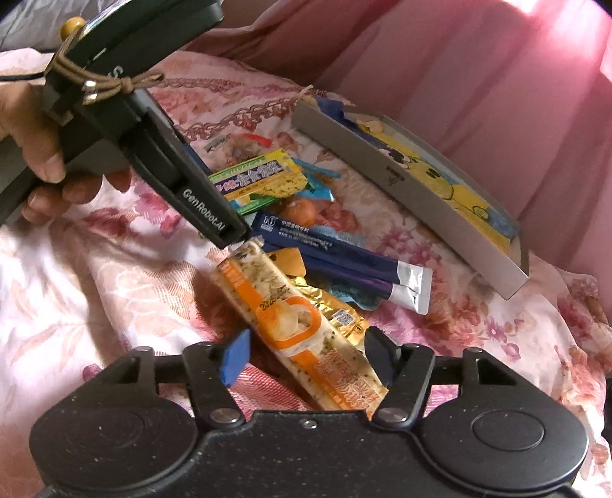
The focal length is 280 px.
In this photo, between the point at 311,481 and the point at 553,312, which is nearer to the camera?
the point at 311,481

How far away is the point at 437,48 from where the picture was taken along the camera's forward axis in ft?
1.591

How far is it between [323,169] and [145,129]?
0.245 meters

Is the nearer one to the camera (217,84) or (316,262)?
(316,262)

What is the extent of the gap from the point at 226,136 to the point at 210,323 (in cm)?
21.1

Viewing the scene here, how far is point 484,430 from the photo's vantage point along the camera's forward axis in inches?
1.79

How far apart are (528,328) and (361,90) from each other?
61.7cm

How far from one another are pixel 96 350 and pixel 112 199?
12.4 centimetres

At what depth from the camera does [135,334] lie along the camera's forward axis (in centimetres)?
11.6

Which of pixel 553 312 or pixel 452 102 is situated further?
pixel 452 102

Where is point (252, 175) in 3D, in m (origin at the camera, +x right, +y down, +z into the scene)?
(-0.050, -0.078, 0.239)

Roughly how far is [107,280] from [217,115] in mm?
314

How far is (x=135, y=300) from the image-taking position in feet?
0.417

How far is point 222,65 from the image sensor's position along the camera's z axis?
493 mm

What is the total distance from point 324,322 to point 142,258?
0.121 m

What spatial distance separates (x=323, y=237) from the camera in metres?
0.239

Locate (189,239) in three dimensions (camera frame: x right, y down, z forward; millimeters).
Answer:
(-87, -18, 195)

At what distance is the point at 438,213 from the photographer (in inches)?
10.62

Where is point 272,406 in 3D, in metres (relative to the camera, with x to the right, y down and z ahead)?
(-0.019, 0.074, 0.136)

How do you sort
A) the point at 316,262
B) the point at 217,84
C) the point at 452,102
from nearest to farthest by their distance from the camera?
the point at 316,262
the point at 217,84
the point at 452,102

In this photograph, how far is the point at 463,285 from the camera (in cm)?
26.8

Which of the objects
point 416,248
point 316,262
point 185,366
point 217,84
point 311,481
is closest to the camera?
point 311,481

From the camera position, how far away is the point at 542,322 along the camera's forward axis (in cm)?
26.1
